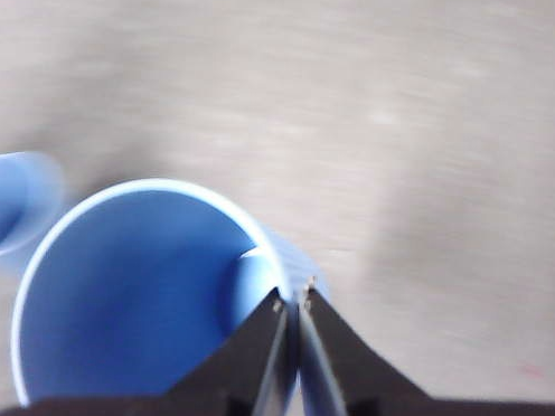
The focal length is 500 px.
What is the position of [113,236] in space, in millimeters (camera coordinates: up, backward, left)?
(-9, -165, 53)

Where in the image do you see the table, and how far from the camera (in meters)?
(463,138), 0.433 meters

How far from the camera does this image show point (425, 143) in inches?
17.23

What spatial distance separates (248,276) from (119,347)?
3.24 inches

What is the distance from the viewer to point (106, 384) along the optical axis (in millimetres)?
164

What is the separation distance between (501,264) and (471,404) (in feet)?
1.17

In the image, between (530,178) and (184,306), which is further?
(530,178)

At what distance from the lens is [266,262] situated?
247 millimetres

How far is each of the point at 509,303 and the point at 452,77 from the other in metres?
0.21

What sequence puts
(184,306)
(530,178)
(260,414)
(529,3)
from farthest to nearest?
(529,3) > (530,178) > (184,306) > (260,414)

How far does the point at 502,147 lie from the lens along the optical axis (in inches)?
16.60

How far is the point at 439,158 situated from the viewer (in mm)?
429

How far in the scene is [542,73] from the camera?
17.52 inches

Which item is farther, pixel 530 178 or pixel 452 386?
pixel 530 178

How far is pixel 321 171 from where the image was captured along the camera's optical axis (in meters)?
0.45

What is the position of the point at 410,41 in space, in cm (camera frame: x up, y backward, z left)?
(16.2, -48.8, -12.9)

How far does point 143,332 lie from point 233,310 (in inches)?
2.40

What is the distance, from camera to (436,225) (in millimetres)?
404
